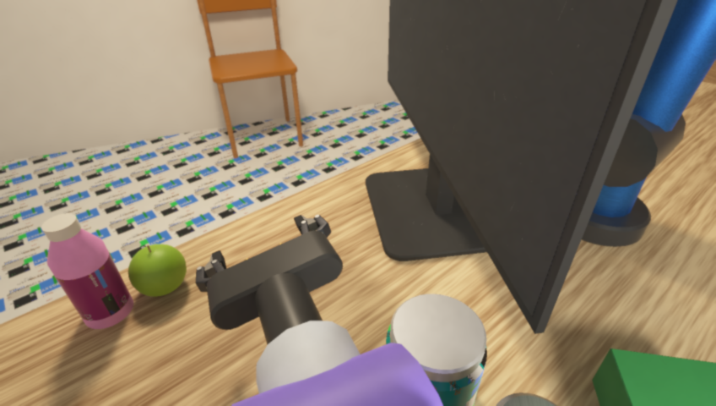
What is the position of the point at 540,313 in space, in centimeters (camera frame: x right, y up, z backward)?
(14.4, -8.7, -31.9)

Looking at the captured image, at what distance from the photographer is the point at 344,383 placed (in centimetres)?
20.8

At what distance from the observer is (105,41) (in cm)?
216.5

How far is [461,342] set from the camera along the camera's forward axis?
323 mm

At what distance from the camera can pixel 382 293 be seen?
19.74 inches

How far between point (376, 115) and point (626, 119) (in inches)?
101.60

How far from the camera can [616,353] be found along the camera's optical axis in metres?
0.37

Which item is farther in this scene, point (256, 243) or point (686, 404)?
point (256, 243)

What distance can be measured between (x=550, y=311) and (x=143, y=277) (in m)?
0.43

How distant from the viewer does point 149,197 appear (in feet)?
6.54

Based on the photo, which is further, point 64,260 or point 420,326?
point 64,260

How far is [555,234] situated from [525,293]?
0.244 ft

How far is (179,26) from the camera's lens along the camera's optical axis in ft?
7.36

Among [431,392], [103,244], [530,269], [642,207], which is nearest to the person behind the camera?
[431,392]

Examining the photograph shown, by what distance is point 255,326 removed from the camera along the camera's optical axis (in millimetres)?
465

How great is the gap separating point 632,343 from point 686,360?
3.05 inches

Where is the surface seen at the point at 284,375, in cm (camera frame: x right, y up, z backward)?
(-4.2, -9.9, -23.3)
